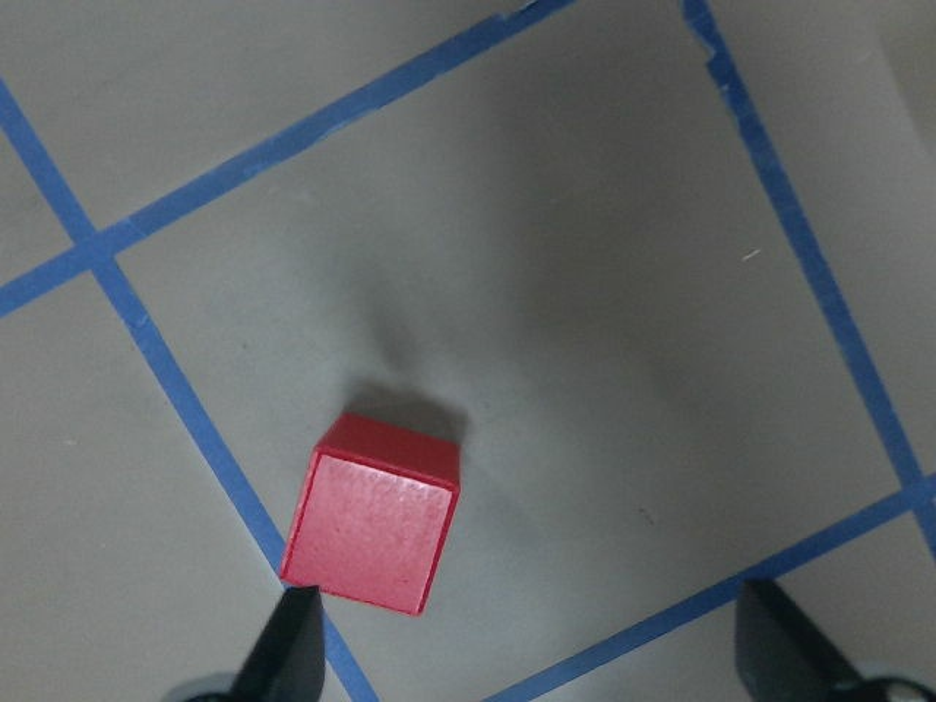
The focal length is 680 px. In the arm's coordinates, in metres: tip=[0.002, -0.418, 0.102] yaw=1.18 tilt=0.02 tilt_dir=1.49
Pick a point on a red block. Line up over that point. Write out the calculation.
Red block: at (378, 497)
Spot straight below the gripper: (498, 468)
Error right in the image ≈ -0.042 m
Error up in the image ≈ 0.005 m (measured parallel to the ground, though from here the point appears below the landing spot)
Image right, in the arm's axes = (cos(yaw), sin(yaw)) = (cos(1.18), sin(1.18)) = (0.381, 0.925)
Image up, in the arm's axes = (-sin(yaw), cos(yaw)) = (-0.925, 0.381)
Move = error right * image right + error up * image up = -0.042 * (0.381, 0.925) + 0.005 * (-0.925, 0.381) = (-0.021, -0.037) m
Target = tip + move = (0.002, -0.418) + (-0.021, -0.037) = (-0.019, -0.455) m
Distance to move = sqrt((-0.021)^2 + (-0.037)^2) = 0.043 m
Lined up before the move (within 0.02 m)? 0.043 >= 0.02, so no
